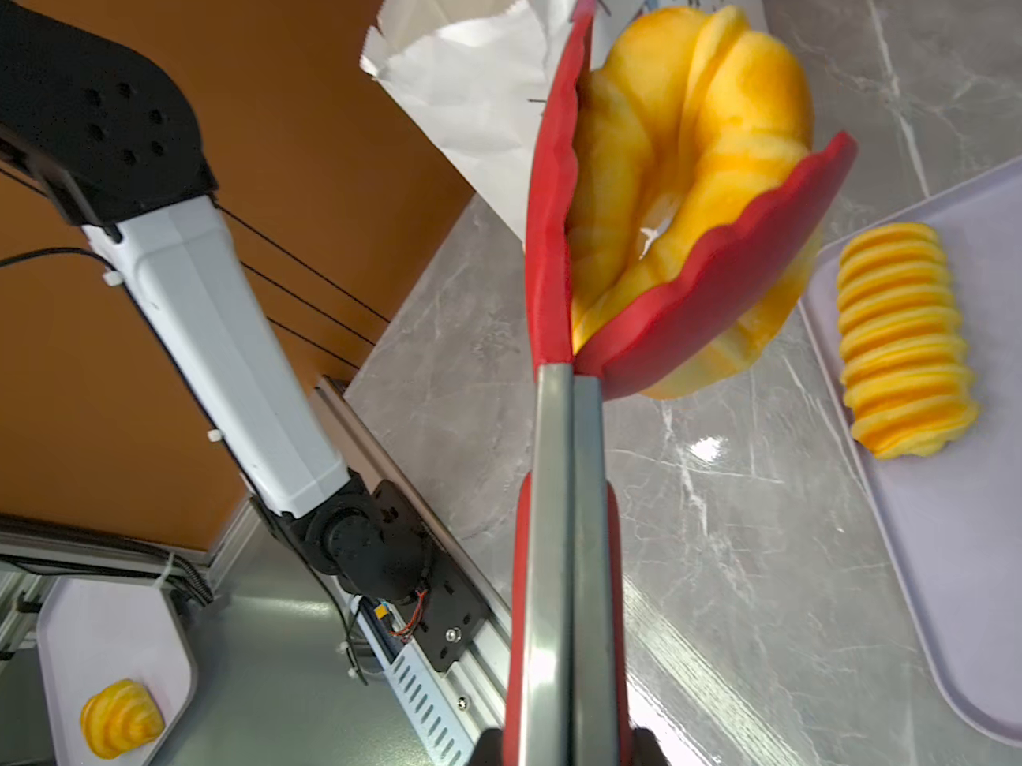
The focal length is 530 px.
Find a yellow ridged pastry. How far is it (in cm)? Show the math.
Position in the image: (903, 352)
Edges: (884, 226), (918, 454)
Apparent size = sqrt((918 - 884)^2 + (454 - 226)^2) = 231 px
Real size ≈ 14.2 cm
Depth = focal length * real size / apparent size = 530 * 14.2 / 231 = 32.6 cm
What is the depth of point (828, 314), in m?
0.384
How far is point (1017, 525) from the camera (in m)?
0.295
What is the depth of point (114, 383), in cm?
55.6
